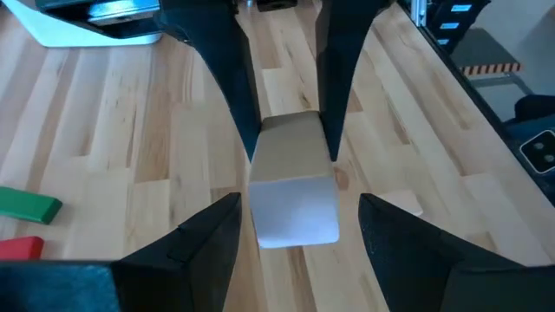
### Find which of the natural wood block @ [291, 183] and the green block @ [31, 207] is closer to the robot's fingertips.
natural wood block

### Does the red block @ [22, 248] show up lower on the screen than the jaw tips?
yes

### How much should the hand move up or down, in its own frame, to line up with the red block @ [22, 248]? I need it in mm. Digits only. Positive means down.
+108

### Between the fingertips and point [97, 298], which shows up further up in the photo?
the fingertips

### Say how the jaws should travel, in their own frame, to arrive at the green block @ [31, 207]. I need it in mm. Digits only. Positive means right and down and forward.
-255, +84, +144

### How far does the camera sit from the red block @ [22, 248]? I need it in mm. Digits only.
253

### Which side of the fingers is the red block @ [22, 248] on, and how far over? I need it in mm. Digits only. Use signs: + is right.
-244

